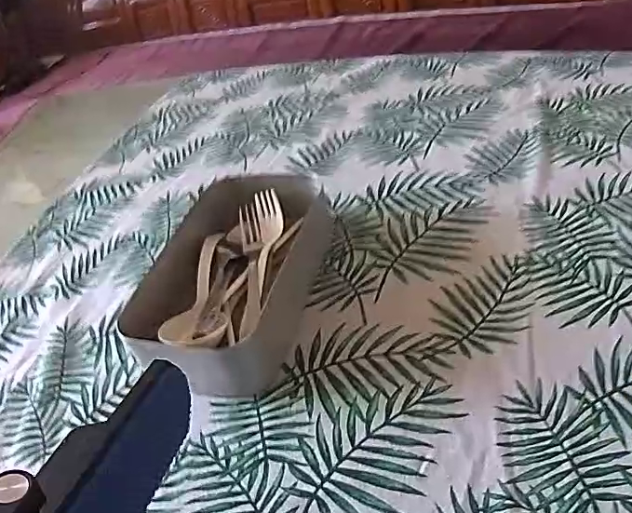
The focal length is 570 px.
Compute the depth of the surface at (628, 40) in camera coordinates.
about 95.9 cm

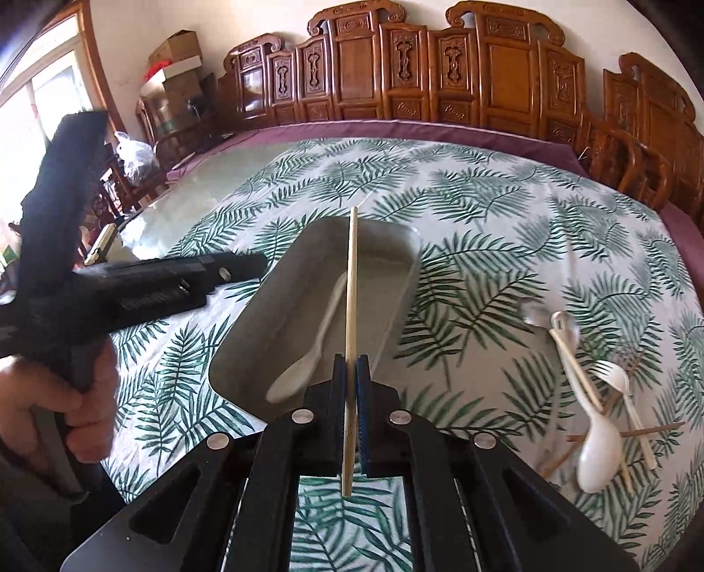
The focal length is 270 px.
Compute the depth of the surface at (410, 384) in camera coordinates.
about 21.0 cm

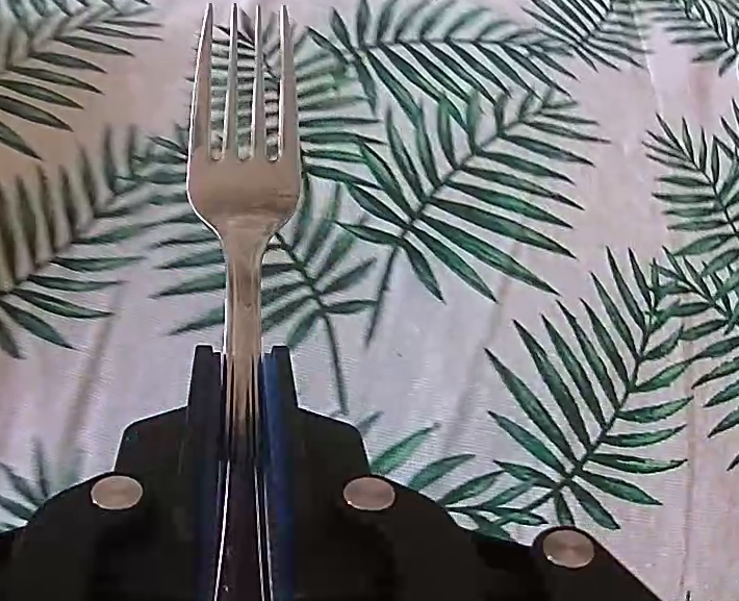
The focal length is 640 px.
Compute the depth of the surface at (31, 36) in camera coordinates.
about 25.2 cm

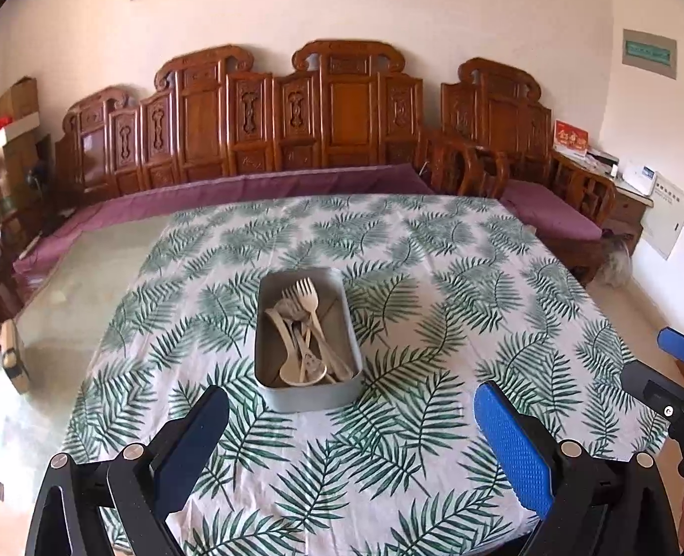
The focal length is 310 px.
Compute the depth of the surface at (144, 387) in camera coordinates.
about 34.6 cm

